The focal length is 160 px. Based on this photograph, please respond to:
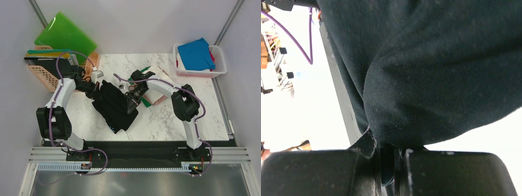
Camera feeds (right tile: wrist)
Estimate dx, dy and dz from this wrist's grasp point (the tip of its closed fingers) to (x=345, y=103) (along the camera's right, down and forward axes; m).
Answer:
(-0.110, -0.008, 0.247)

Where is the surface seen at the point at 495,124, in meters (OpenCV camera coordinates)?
(0.109, 0.027, 0.165)

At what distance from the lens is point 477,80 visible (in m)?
0.088

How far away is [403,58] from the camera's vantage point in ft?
0.299

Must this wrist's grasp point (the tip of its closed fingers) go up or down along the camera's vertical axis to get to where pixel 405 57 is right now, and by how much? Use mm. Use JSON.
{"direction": "up", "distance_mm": 44}

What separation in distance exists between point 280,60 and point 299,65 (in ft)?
0.744

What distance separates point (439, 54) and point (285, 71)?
805mm

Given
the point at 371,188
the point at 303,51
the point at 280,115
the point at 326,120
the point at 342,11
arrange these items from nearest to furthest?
the point at 371,188 < the point at 342,11 < the point at 303,51 < the point at 326,120 < the point at 280,115

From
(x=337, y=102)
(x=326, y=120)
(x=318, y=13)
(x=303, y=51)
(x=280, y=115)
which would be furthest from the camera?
(x=280, y=115)

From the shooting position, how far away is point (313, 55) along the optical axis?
1.567 feet

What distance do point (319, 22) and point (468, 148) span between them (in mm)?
414

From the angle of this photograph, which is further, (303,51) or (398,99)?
(303,51)

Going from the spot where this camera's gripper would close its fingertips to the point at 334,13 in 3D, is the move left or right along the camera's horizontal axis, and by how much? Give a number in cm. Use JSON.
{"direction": "left", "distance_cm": 3.9}

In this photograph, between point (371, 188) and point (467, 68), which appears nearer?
point (371, 188)

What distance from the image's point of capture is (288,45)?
2.121 ft

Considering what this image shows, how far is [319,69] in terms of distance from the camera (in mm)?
469

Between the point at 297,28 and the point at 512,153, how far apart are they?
63.8 centimetres

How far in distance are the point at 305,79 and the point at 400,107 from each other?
1.995ft

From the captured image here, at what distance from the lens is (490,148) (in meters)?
0.174

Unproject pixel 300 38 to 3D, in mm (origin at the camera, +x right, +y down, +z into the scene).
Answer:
(-302, -200, 528)

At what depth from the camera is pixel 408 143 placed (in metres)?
0.084

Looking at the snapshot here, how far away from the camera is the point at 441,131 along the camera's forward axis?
0.091 metres

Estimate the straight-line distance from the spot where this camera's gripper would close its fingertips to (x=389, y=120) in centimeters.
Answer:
5.9

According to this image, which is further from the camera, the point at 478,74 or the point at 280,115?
the point at 280,115

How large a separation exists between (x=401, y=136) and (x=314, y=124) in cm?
65.5

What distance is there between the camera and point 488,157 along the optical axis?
0.033 metres

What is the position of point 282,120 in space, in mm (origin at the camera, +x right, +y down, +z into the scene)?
(-690, 139, 1006)
